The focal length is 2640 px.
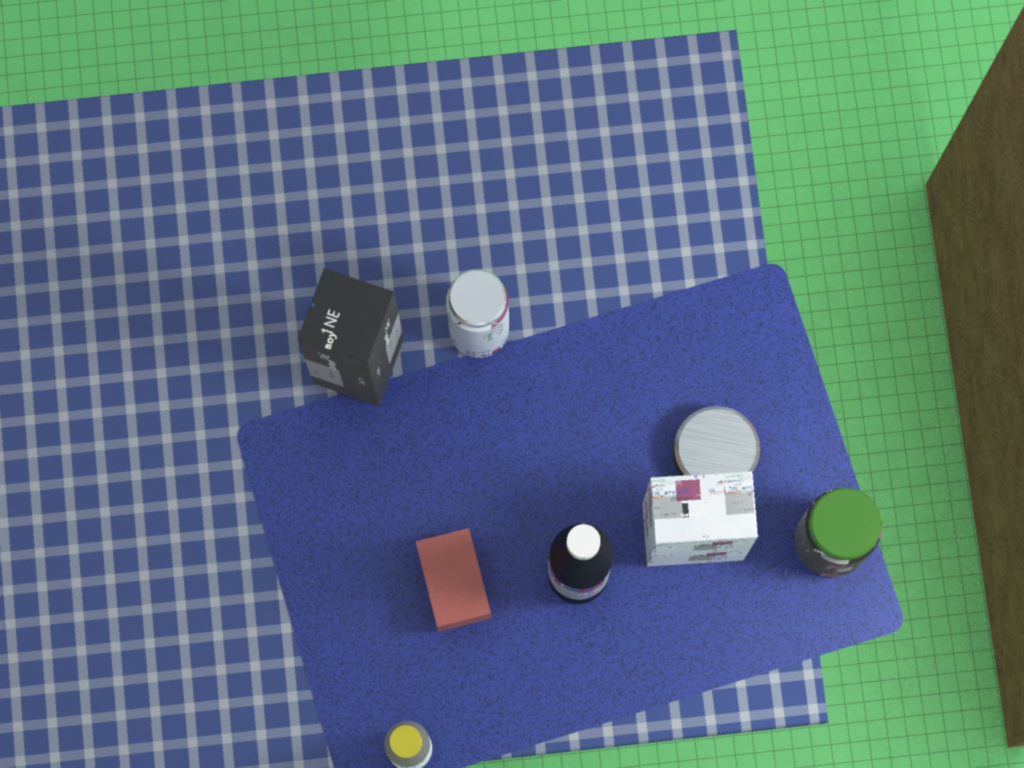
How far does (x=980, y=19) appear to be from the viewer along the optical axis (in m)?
3.531

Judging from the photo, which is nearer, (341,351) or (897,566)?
(341,351)

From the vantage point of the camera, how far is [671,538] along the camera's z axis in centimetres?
248.0

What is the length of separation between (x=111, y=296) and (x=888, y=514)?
116.3 cm

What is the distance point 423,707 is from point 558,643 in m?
0.148

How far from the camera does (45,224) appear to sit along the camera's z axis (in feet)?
8.889

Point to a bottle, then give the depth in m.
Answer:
[579,563], 2.446 m

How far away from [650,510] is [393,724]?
33.8 cm

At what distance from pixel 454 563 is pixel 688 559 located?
0.756ft

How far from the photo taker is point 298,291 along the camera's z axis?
8.841 feet

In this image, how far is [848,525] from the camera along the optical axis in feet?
8.273

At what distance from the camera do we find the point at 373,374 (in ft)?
8.319

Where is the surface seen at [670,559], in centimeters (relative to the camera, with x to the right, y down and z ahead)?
(15.6, 17.2, 259.6)

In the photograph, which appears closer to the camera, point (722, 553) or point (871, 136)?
point (722, 553)

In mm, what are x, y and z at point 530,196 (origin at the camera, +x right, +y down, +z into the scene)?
(19, -193, 2715)

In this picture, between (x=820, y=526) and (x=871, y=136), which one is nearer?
(x=820, y=526)

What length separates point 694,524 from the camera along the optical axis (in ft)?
8.145

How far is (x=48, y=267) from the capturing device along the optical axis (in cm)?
270.0
